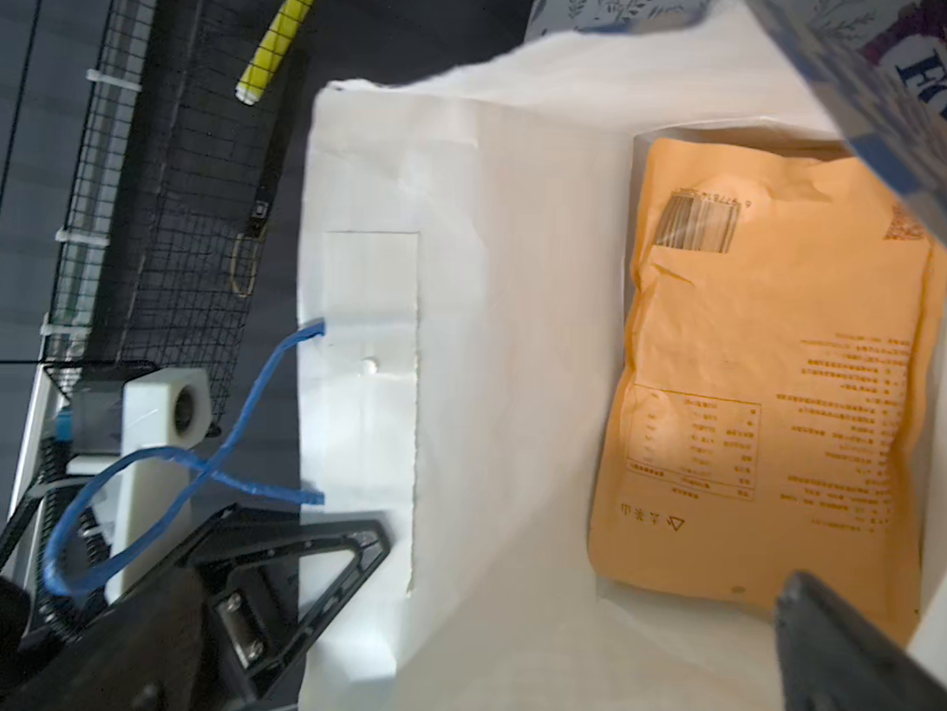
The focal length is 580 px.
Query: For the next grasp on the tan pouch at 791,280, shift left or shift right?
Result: right
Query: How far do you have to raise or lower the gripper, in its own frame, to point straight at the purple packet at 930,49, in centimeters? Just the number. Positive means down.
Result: -4.5
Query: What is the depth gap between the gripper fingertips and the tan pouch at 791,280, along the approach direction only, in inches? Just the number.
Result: 7.3
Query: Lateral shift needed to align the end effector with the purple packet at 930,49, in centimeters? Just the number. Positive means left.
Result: -24.6
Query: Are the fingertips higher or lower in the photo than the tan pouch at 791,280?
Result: Lower.
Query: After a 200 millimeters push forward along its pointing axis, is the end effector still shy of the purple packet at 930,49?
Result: Yes.
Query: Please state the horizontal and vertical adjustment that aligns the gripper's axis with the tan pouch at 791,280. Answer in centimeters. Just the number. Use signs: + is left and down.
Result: [-15.1, 4.4]
